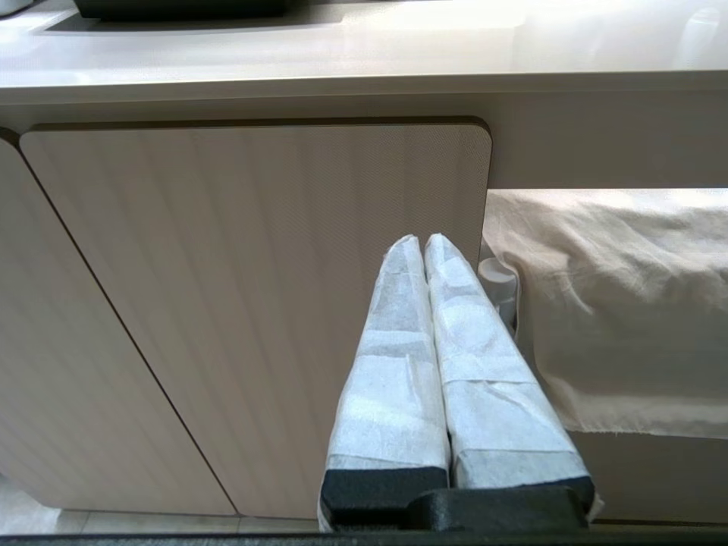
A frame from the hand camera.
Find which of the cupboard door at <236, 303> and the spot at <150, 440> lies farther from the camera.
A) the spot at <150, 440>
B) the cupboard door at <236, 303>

A) the spot at <150, 440>

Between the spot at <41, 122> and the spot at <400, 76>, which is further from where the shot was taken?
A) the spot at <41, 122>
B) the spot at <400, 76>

A) the spot at <41, 122>

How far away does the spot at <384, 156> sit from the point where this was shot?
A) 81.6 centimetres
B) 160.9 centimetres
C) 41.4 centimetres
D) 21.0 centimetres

C) 41.4 centimetres

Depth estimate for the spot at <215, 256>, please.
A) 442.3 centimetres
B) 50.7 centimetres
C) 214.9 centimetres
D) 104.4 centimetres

B) 50.7 centimetres

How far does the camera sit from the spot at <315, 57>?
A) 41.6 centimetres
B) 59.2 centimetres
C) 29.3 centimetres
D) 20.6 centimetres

A) 41.6 centimetres

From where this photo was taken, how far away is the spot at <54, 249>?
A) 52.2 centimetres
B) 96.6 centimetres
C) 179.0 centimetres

A) 52.2 centimetres

